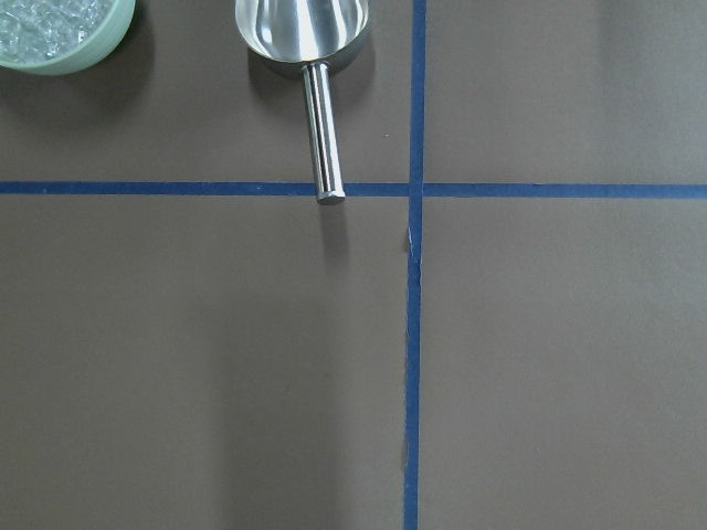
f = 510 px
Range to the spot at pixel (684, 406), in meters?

Its depth is about 0.360 meters.

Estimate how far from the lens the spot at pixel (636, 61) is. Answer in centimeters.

The camera is 37.4 centimeters from the spot at pixel (636, 61).

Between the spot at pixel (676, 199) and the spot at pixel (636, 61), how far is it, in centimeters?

About 10.6 centimeters, straight-line.

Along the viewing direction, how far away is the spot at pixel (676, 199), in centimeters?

36.8 centimeters or so.

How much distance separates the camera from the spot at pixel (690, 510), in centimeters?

It's about 35.6 centimeters away.

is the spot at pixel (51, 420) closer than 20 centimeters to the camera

Nope

